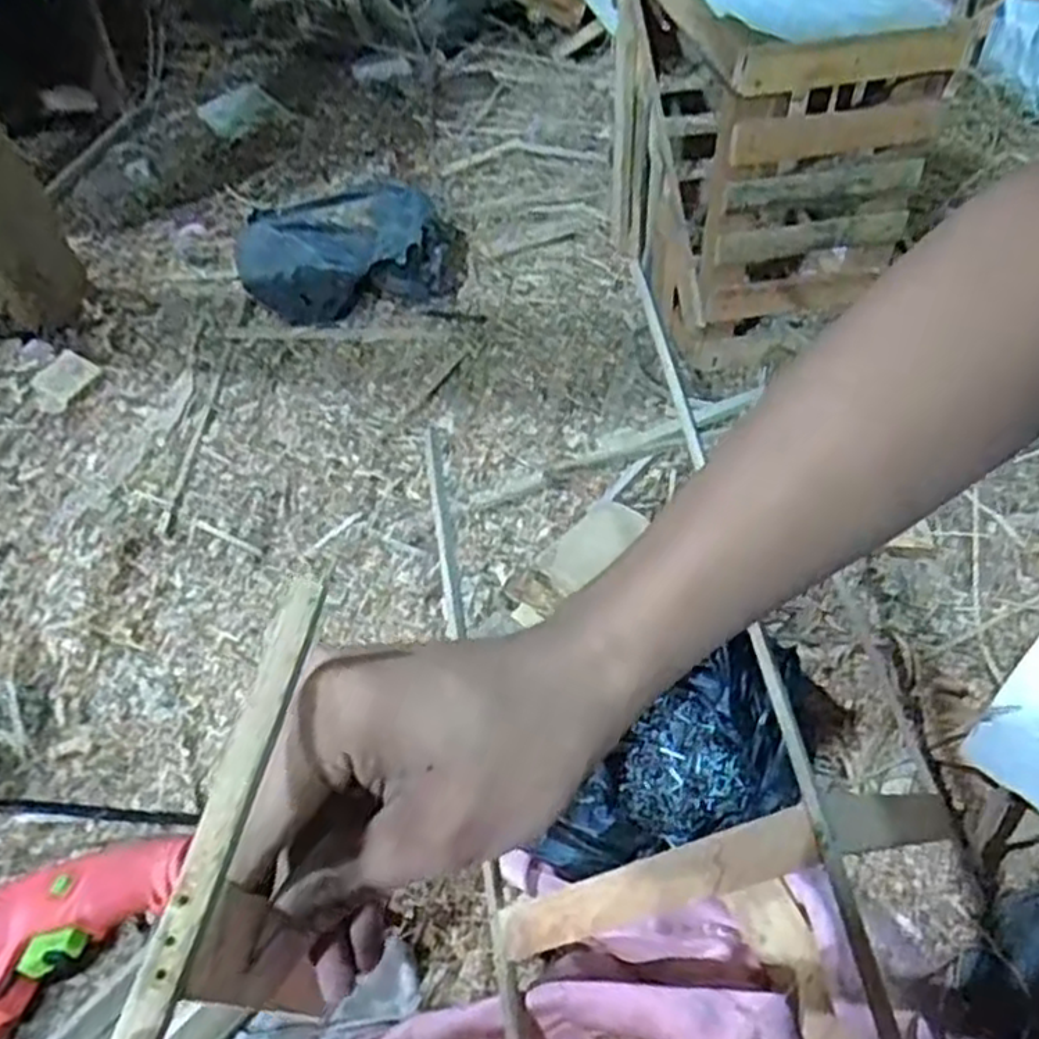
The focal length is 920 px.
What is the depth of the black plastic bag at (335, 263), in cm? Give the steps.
Edges: (238, 278), (462, 233)
Real size ≈ 24.4 cm
Size in pixels = √((462 − 238)² + (278 − 233)²) = 228 px
Depth = focal length × real size / size in pixels = 920 × 24.4 / 228 = 98.5 cm
